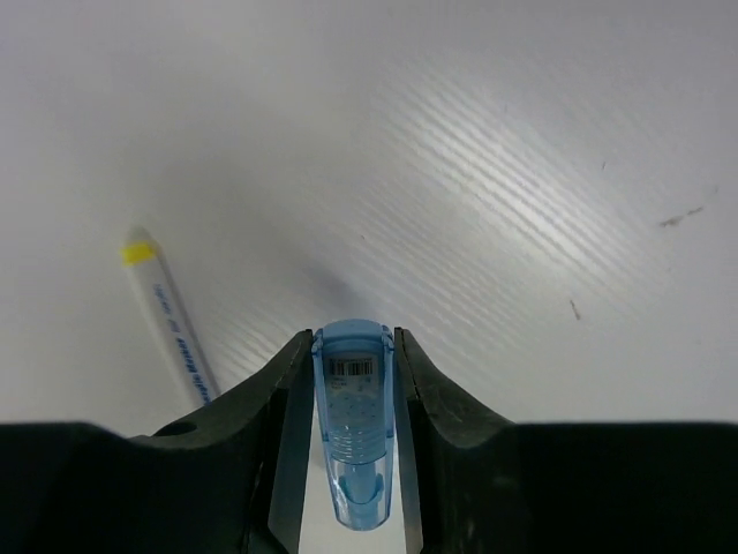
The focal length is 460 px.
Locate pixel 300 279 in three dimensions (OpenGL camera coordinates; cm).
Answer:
(-2.8, 0.0, -18.2)

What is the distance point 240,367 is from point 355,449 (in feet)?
0.221

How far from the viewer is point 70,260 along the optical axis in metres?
0.177

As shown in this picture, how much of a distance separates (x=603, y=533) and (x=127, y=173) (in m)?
0.185

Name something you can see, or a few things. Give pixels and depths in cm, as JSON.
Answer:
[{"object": "blue capsule", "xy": [353, 404], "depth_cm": 14.2}]

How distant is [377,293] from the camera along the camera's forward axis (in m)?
0.184

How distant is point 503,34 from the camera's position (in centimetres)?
16.2

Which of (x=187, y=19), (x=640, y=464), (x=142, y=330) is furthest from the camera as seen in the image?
(x=142, y=330)

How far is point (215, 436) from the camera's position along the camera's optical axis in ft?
0.220

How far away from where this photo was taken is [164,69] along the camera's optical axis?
16.1 cm

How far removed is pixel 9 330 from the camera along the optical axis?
0.184 metres

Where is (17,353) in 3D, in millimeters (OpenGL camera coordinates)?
(-146, -30, -186)

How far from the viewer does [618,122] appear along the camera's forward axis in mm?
171

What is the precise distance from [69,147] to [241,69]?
0.231 feet

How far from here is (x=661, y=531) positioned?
2.9 centimetres

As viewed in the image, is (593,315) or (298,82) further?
(593,315)

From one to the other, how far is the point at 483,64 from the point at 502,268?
0.253 feet
